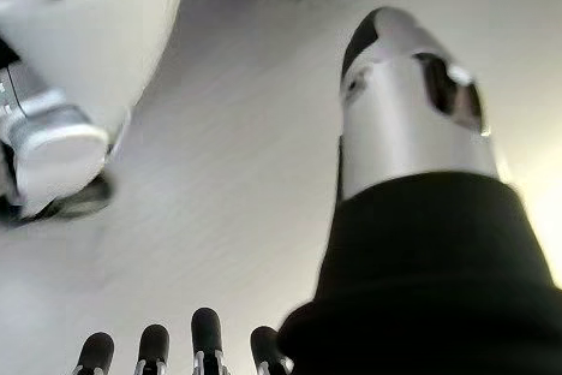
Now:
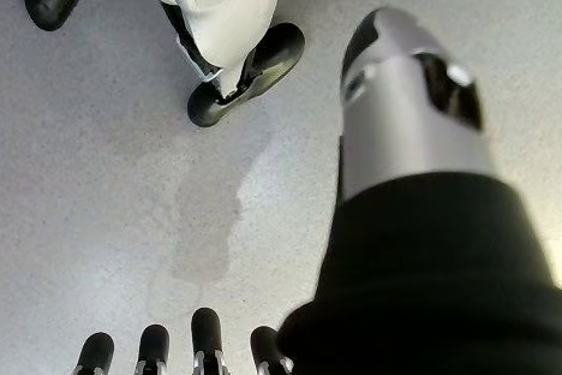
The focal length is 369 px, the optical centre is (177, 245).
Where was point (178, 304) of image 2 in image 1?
[158, 304]
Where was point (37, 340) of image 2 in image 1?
[13, 349]
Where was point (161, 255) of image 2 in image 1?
[143, 259]
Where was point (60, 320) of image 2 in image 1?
[39, 326]
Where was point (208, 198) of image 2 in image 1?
[187, 207]
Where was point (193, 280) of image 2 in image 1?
[173, 281]
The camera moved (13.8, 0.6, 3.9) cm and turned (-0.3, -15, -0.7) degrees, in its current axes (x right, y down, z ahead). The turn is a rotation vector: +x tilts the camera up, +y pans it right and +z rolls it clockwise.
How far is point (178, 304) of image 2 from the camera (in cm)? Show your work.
Same point in image 1: (158, 304)
Lens distortion: small
Corrected for the turn = (158, 304) rotated by (0.3, 15, 0.7) degrees = (255, 304)
Parallax in x = 255 − 178 = 77 px
Pixels from centre = 255 − 177 = 78 px
Depth = (focal length × move right − pixels from centre × move ahead) / parallax = (369 × 13.8 − 78 × 3.9) / 77 = (5092.2 − 304.2) / 77 = 4788 / 77 = 62.2 cm
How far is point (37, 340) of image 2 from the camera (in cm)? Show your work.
Same point in image 1: (13, 349)
Lens distortion: small
Corrected for the turn = (13, 349) rotated by (0.3, 15, 0.7) degrees = (118, 338)
Parallax in x = 118 − 37 = 81 px
Pixels from centre = 118 − 177 = -59 px
Depth = (focal length × move right − pixels from centre × move ahead) / parallax = (369 × 13.8 − (-59) × 3.9) / 81 = (5092.2 − (-230.1)) / 81 = 5322.3 / 81 = 65.7 cm
